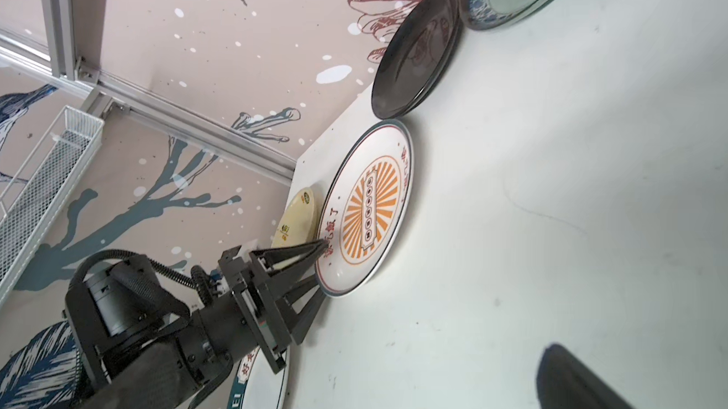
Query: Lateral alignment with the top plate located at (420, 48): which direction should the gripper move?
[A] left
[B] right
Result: [B]
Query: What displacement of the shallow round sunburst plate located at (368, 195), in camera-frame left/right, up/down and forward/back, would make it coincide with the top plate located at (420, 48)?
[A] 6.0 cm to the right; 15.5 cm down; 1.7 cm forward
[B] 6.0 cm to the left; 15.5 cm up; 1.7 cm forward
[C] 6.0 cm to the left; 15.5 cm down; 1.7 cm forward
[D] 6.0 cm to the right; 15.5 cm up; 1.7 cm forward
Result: [D]
